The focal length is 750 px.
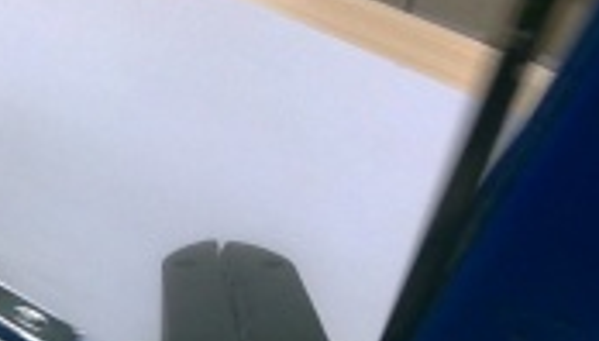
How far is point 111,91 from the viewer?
26.1 cm

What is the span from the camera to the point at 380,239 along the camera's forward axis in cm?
23.7

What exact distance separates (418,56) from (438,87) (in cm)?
7.5

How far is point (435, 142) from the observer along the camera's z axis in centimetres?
28.8

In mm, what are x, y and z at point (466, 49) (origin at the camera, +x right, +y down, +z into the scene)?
(81, -60, 412)

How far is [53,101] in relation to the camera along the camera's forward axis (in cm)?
24.7

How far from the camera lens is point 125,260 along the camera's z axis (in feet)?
0.655

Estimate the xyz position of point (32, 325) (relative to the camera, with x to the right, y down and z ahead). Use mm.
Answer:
(-57, 33, 152)

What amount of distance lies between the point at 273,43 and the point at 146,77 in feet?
0.209

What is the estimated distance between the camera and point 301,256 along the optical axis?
22.2 centimetres

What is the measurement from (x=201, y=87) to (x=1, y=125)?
76 millimetres

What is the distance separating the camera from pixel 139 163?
0.234 m

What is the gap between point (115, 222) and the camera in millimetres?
211

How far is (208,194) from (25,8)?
12.3 cm

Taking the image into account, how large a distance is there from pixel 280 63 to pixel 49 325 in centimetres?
17.4

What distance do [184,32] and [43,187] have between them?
113 millimetres

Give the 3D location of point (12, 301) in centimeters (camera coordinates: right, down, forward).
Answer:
(-6.3, 2.8, 15.5)

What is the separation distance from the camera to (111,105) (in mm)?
254
